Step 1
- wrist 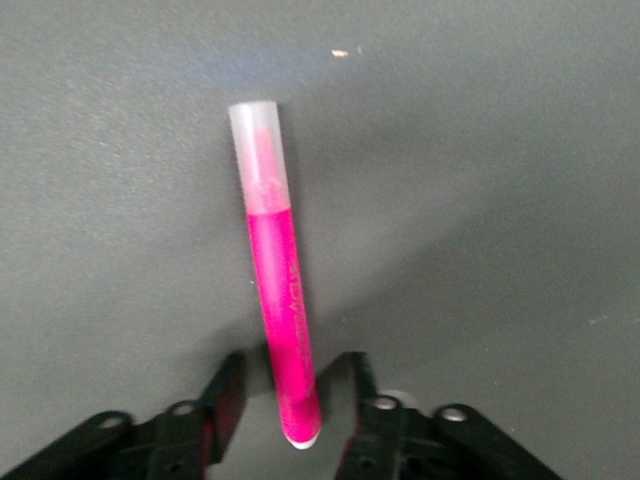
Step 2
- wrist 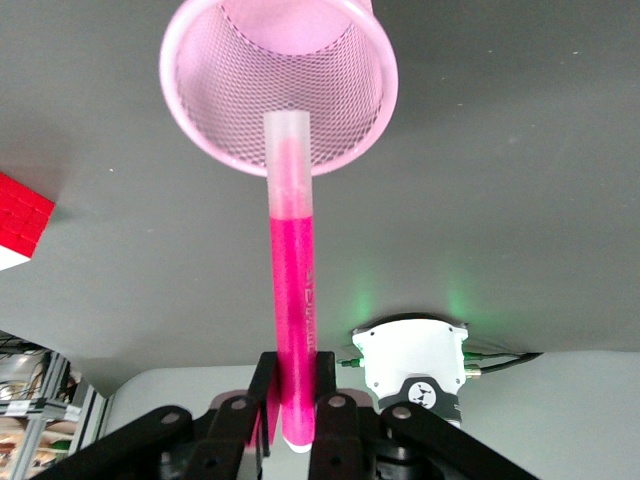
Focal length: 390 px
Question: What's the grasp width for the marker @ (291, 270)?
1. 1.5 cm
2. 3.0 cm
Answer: 1.

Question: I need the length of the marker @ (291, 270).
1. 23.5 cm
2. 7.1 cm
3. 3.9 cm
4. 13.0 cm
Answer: 4.

